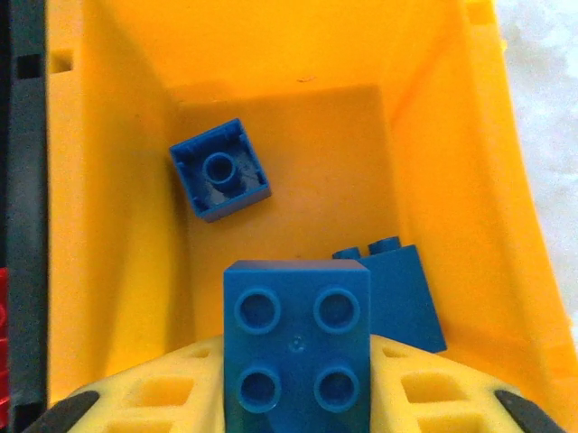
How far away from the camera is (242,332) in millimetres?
73

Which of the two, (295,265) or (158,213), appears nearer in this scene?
(295,265)

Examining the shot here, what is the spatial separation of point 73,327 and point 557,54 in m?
0.229

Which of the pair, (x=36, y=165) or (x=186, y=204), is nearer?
(x=36, y=165)

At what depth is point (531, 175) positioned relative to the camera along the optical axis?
0.164m

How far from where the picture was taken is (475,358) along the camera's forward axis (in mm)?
108

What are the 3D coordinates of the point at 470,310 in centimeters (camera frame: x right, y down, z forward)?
(5.5, 2.7, 10.7)

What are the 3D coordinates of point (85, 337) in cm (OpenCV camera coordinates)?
(-4.8, 2.8, 8.3)

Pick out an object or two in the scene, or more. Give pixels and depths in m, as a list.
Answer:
- yellow container (108, 180): 0.100 m
- blue lego (298, 338): 0.073 m

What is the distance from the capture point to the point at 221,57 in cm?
14.0

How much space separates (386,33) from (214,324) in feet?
0.453

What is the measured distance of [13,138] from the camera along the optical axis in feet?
0.302

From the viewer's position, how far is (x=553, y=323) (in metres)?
0.081

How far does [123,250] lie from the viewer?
0.103m

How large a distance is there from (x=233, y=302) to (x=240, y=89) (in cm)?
12.0

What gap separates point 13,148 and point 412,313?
13.0 cm

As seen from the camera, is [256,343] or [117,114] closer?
[256,343]

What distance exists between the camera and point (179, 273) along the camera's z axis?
0.145 meters
